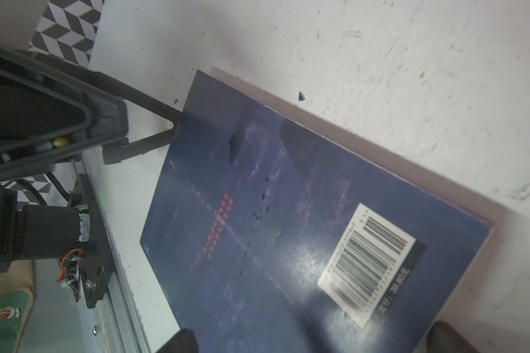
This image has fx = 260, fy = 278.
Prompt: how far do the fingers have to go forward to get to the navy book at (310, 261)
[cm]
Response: It's 3.0 centimetres.

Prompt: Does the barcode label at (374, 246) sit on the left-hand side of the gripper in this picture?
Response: No.

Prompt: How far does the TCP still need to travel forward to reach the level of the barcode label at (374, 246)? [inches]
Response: 0.7 inches more.

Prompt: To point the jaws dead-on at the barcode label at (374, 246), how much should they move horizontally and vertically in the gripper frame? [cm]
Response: You'd move 3.2 centimetres to the right and 2.6 centimetres up.

